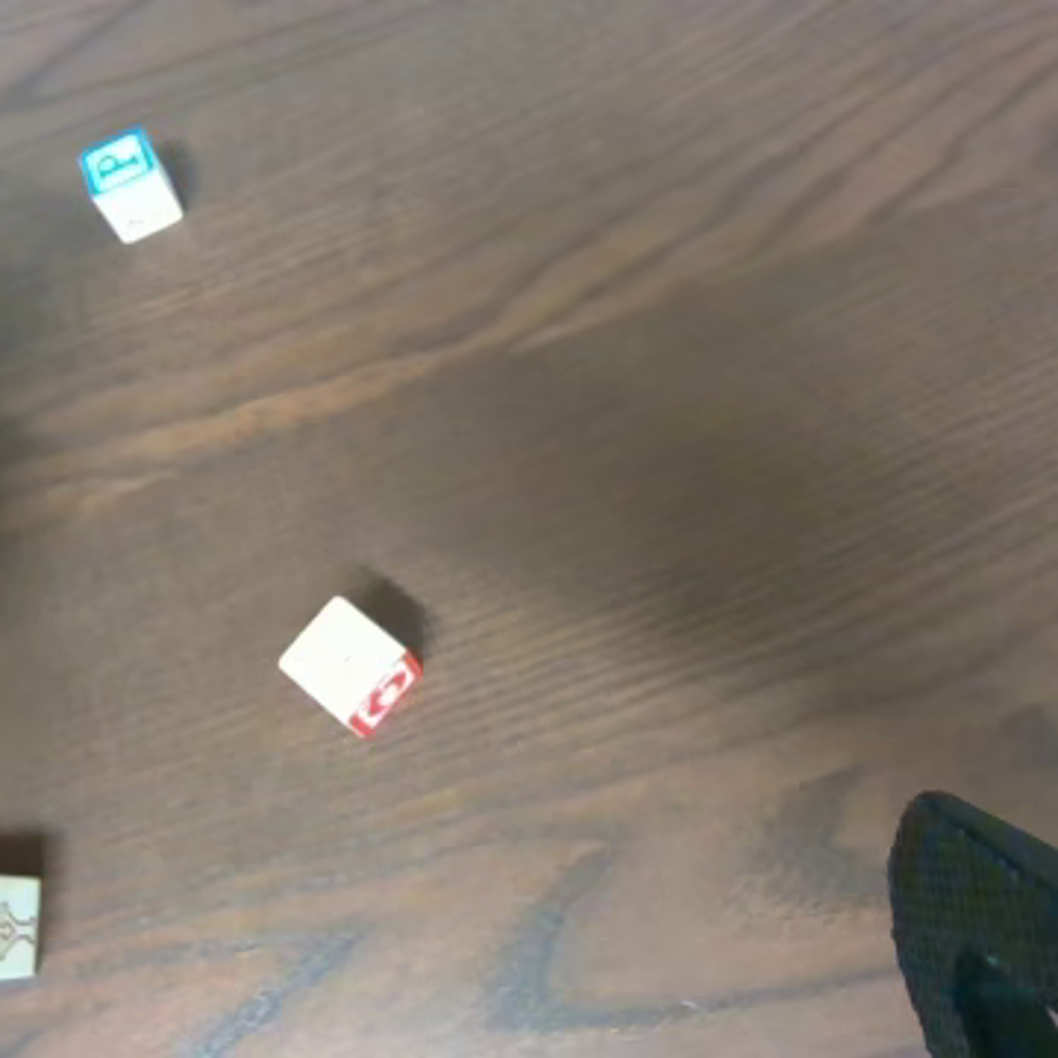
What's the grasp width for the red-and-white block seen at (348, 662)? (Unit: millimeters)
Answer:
Probably around 38mm.
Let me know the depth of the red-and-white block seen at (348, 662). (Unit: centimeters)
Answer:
30.0cm, roughly.
